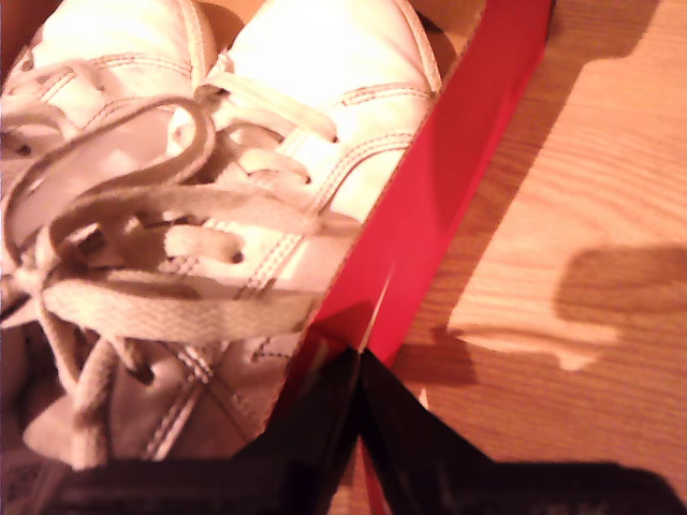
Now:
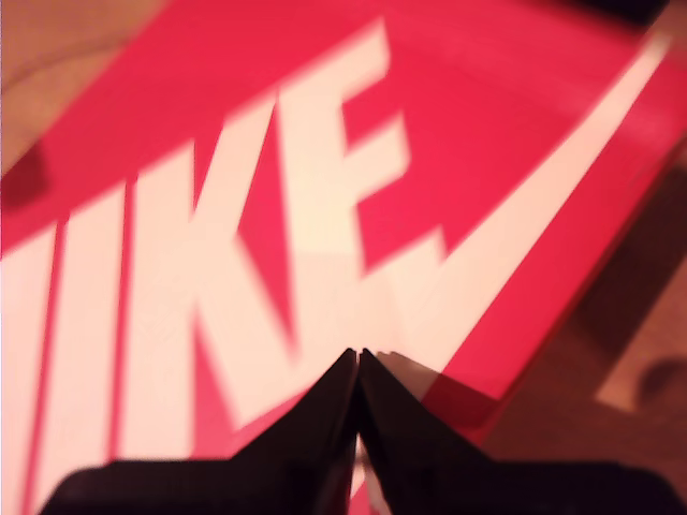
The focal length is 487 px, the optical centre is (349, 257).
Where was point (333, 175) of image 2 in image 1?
out of view
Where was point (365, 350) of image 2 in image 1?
on the gripper
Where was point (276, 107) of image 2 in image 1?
out of view
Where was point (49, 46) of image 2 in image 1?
out of view
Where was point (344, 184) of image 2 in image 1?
out of view
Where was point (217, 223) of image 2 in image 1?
out of view
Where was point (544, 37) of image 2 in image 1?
out of view
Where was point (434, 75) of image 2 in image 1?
out of view
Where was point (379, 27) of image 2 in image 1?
out of view
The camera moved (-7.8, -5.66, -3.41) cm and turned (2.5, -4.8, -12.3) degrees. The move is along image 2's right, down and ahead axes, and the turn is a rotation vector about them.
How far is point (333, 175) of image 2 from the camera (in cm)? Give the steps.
In image 1: out of view, so can't triangulate
Estimated depth ≈ 17.2 cm
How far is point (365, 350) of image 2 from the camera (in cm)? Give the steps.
In image 1: it moves with the camera, so can't triangulate
Estimated depth ≈ 12.8 cm
